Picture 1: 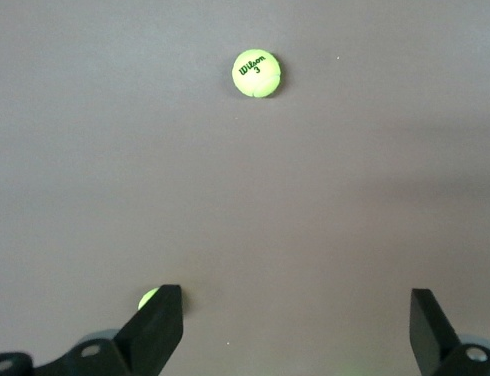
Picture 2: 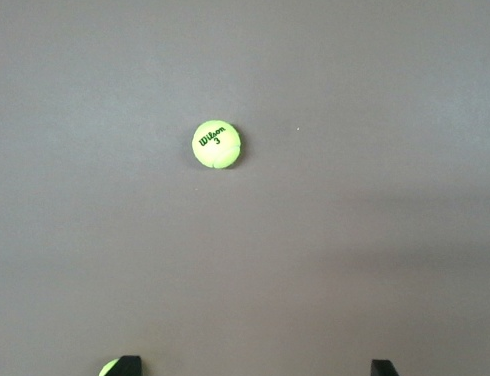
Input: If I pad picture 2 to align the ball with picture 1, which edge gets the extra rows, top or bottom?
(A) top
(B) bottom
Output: (B) bottom
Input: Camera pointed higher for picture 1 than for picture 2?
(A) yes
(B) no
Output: (B) no
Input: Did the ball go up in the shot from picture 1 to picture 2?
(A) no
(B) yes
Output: (A) no
